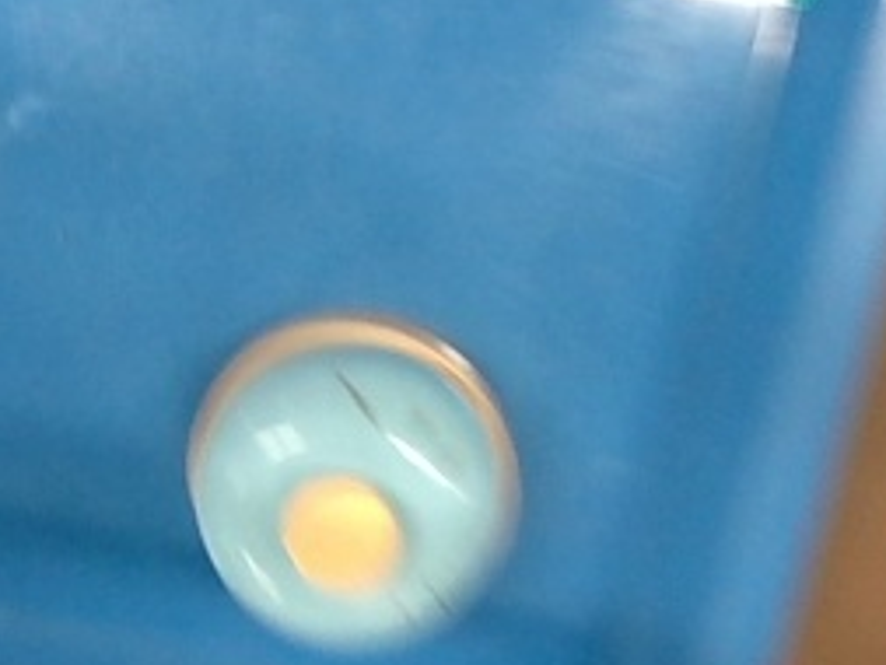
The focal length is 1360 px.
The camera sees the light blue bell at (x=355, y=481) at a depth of 241 mm.
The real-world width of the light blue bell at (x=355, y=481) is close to 61 mm.
